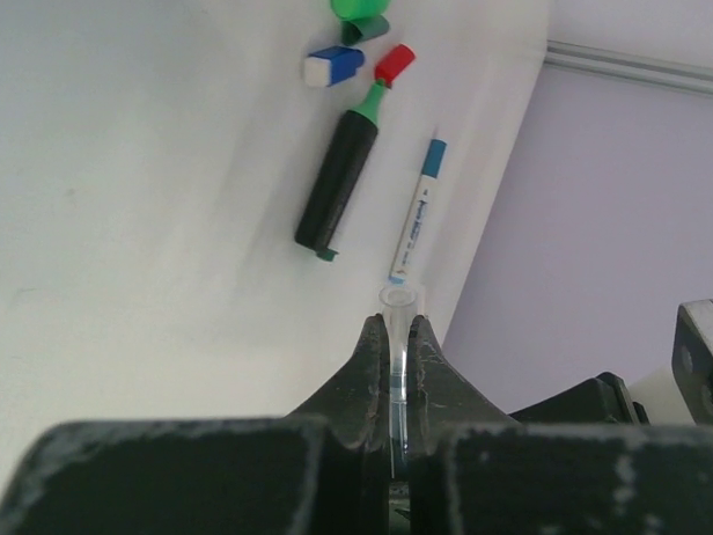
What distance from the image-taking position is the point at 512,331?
72.7 cm

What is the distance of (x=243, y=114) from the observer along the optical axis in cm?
19.7

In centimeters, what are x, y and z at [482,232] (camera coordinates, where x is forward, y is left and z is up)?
(70.3, -18.2, 5.1)

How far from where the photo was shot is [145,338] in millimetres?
189

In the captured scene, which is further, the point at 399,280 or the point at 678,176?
the point at 678,176

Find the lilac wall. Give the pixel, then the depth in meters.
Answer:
[666, 199], 0.689 meters

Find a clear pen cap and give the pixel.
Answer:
(401, 301)

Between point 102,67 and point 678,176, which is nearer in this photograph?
point 102,67

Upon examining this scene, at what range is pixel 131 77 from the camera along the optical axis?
15.1 cm

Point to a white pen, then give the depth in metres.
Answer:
(418, 217), 0.399 metres

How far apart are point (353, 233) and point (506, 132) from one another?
1.363 feet

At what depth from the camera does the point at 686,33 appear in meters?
0.627

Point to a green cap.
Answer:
(353, 5)

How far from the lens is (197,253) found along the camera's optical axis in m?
0.199

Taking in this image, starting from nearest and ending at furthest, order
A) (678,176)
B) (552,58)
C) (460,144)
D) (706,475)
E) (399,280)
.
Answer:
(706,475) < (399,280) < (460,144) < (678,176) < (552,58)

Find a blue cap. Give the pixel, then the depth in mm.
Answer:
(333, 67), 223 mm

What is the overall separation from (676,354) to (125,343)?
0.656 feet

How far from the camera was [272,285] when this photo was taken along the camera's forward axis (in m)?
0.255

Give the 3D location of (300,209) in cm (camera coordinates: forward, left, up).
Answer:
(25.6, 2.8, 3.0)

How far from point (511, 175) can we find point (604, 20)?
250 millimetres

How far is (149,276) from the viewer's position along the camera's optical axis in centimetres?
18.2

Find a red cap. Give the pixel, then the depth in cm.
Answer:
(394, 63), 28.1 cm

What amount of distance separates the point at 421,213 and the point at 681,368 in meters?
0.249
